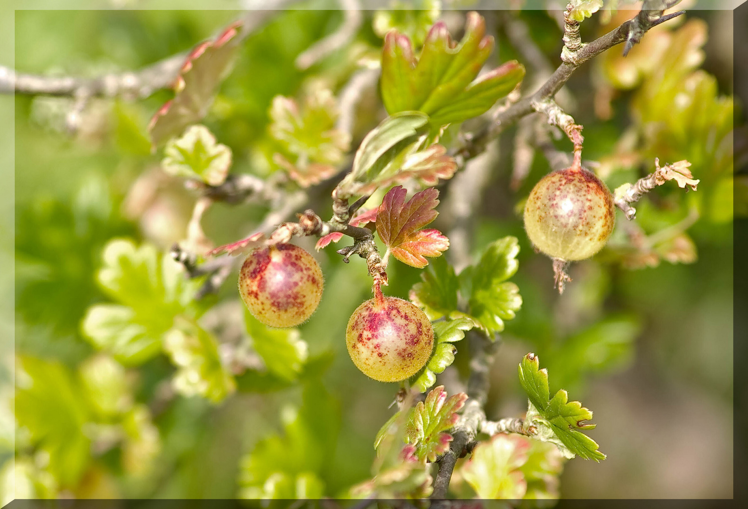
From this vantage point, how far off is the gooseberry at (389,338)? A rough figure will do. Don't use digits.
Twelve centimetres.
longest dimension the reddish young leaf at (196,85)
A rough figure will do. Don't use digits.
Three centimetres.
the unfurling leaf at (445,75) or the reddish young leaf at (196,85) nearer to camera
The unfurling leaf.
